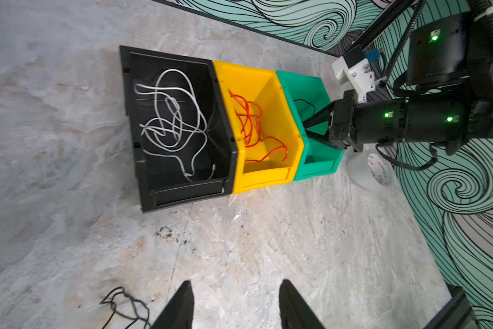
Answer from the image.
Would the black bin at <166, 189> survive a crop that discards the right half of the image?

yes

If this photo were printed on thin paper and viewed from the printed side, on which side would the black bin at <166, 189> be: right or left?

left

